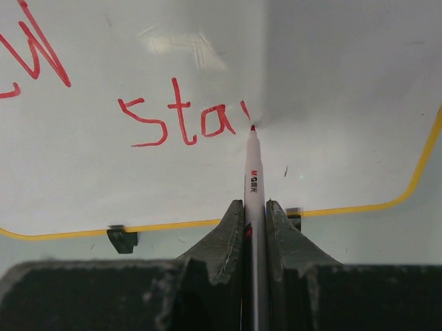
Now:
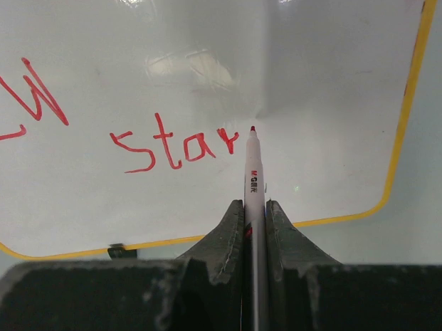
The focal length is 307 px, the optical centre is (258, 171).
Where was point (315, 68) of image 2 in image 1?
[360, 35]
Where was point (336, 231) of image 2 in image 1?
[353, 221]
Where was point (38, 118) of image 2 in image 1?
[35, 76]
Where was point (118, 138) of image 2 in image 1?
[127, 105]
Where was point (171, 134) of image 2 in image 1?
[188, 104]
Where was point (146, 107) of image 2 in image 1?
[162, 70]
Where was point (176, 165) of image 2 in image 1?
[191, 141]
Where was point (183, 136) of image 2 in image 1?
[201, 107]
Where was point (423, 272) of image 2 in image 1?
on the gripper
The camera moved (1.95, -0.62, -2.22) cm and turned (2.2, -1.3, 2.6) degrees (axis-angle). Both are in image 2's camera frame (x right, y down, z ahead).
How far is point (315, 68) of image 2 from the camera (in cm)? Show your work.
Match in image 1: (360, 35)
Lens distortion: small
With the camera's turn undone = (360, 35) rotated by (-2.2, 1.3, -2.6) degrees = (360, 43)
Shift in x = 360 − 315 = 45 px
Pixels from centre = 360 − 258 = 102 px
Depth = (focal length × move right − pixels from centre × move ahead) ÷ shift = (307 × 1.95 − 102 × (-2.22)) ÷ 45 = (598.65 − (-226.44)) ÷ 45 = 825.09 ÷ 45 = 18.3 cm
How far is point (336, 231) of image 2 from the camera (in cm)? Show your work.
Match in image 1: (353, 221)
Lens distortion: small
With the camera's turn undone = (353, 221) rotated by (-2.2, 1.3, -2.6) degrees = (364, 229)
Shift in x = 364 − 336 = 28 px
Pixels from centre = 364 − 258 = 106 px
Depth = (focal length × move right − pixels from centre × move ahead) ÷ shift = (307 × 1.95 − 106 × (-2.22)) ÷ 28 = (598.65 − (-235.32)) ÷ 28 = 833.97 ÷ 28 = 29.8 cm
